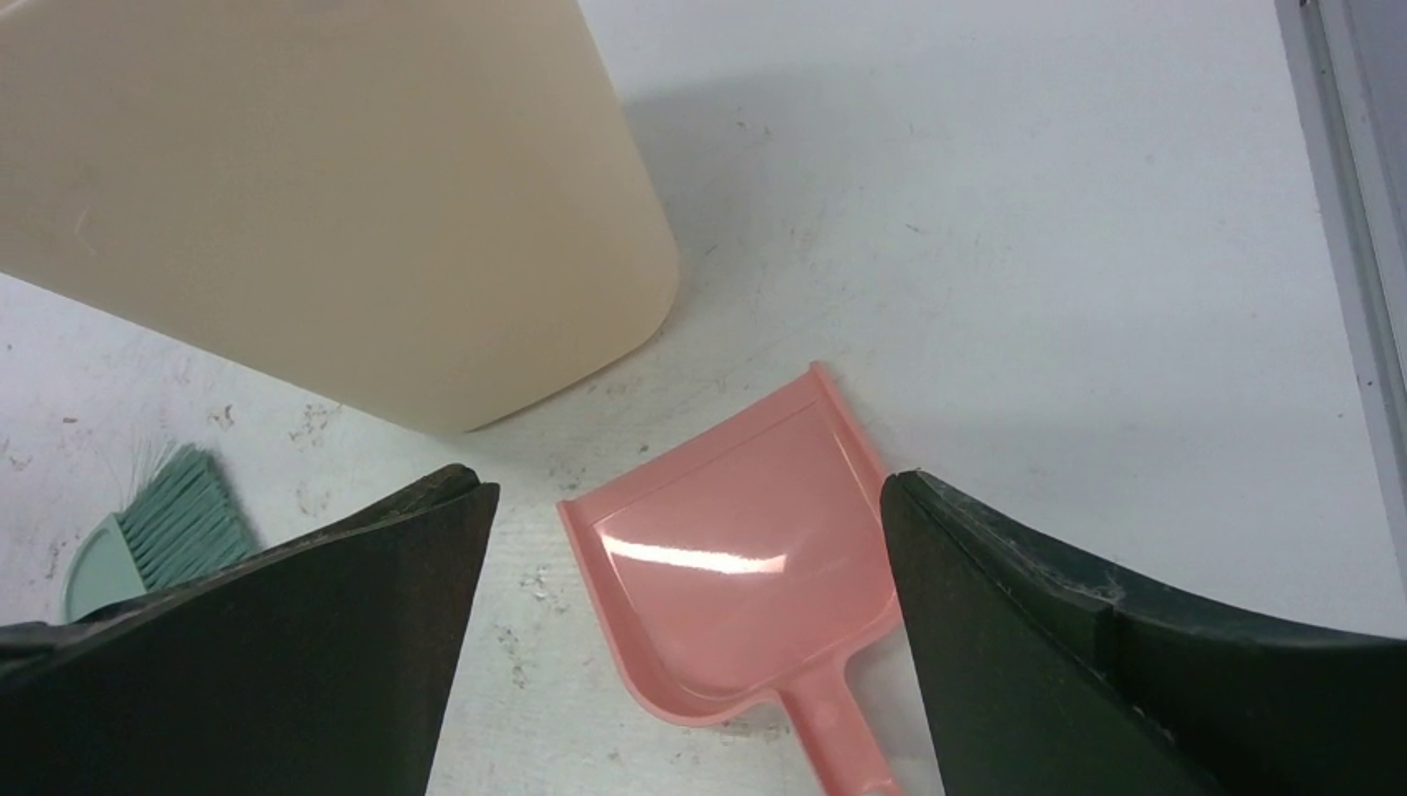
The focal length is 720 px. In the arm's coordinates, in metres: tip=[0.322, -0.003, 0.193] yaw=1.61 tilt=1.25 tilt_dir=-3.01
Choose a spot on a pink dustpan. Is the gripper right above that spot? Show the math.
Pink dustpan: at (730, 538)
Spot straight below the gripper: (794, 587)
Gap right in the picture: about -0.028 m
Gap up in the picture: about 0.023 m
Picture right, in the arm's axes = (cos(yaw), sin(yaw)) = (cos(1.61), sin(1.61)) = (-0.039, 0.999)
Picture up, in the arm's axes = (-sin(yaw), cos(yaw)) = (-0.999, -0.039)
Move = gap right * picture right + gap up * picture up = -0.028 * (-0.039, 0.999) + 0.023 * (-0.999, -0.039) = (-0.022, -0.029) m
Goal = tip + move = (0.322, -0.003) + (-0.022, -0.029) = (0.300, -0.032) m
Distance to move = sqrt((-0.022)^2 + (-0.029)^2) = 0.036 m
Lined up (within 0.02 m)? 0.036 >= 0.02, so no
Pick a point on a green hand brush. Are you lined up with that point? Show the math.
Green hand brush: at (178, 538)
Spot straight below the gripper: (794, 587)
Gap right in the picture: about -0.352 m
Gap up in the picture: about 0.034 m
Picture right, in the arm's axes = (cos(yaw), sin(yaw)) = (cos(1.61), sin(1.61)) = (-0.039, 0.999)
Picture up, in the arm's axes = (-sin(yaw), cos(yaw)) = (-0.999, -0.039)
Move = gap right * picture right + gap up * picture up = -0.352 * (-0.039, 0.999) + 0.034 * (-0.999, -0.039) = (-0.020, -0.353) m
Goal = tip + move = (0.322, -0.003) + (-0.020, -0.353) = (0.302, -0.356) m
Distance to move = sqrt((-0.020)^2 + (-0.353)^2) = 0.354 m
Lined up (within 0.02 m)? 0.354 >= 0.02, so no
